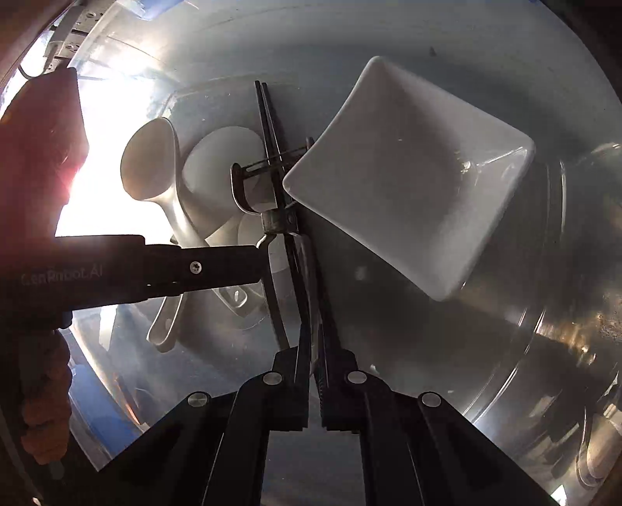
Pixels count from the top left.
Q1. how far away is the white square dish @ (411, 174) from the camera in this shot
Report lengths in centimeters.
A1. 10.7 cm

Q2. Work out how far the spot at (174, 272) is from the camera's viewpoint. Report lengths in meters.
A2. 0.096 m

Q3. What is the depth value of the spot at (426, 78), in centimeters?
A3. 10.5 cm

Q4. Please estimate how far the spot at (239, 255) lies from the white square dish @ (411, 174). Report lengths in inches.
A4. 3.9 in

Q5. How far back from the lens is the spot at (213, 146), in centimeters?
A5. 15.0 cm

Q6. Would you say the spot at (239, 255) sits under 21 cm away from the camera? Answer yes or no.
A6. Yes

